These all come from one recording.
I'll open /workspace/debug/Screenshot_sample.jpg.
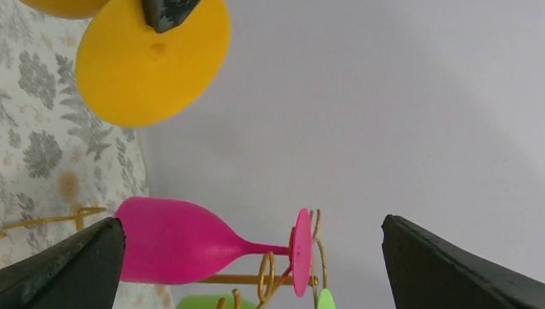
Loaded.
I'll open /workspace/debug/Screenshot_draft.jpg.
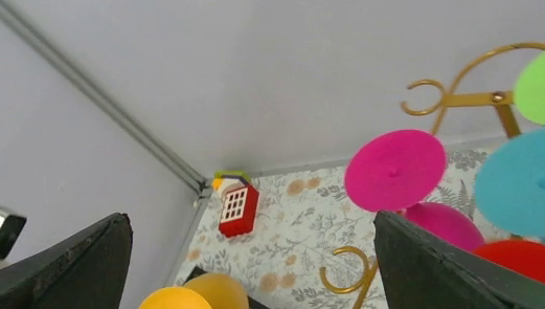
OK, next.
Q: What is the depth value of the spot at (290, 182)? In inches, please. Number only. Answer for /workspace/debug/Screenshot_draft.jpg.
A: 36.1
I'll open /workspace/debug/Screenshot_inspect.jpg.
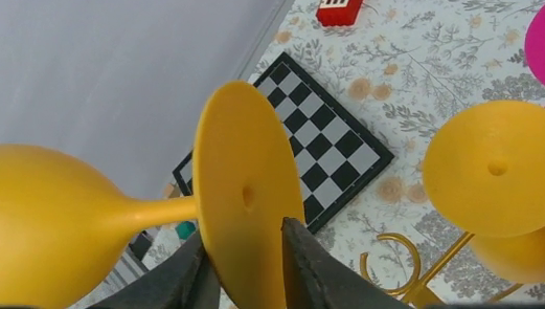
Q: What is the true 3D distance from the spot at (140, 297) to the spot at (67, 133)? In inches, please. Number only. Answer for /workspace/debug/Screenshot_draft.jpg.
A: 15.0
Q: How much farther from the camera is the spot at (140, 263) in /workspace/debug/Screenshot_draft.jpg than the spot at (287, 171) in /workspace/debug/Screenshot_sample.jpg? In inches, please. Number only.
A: 9.9
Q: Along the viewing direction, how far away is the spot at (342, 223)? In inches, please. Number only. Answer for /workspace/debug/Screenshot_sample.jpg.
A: 28.5
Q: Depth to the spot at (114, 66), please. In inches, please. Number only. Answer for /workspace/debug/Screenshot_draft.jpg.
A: 33.8
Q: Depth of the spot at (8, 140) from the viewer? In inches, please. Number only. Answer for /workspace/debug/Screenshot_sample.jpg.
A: 19.6
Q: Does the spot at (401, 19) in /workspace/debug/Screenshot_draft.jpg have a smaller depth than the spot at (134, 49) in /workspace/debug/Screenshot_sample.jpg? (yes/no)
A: no
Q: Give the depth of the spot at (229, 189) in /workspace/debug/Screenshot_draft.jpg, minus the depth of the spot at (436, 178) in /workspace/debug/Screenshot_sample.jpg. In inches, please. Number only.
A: 11.8
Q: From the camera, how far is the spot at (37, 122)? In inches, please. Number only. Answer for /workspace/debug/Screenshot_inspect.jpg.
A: 29.4
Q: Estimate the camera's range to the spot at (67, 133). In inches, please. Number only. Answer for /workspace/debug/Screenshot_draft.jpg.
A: 34.6
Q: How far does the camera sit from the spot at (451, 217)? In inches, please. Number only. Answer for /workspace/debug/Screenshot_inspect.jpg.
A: 9.5
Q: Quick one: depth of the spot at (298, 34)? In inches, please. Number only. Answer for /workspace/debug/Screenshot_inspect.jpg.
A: 33.8
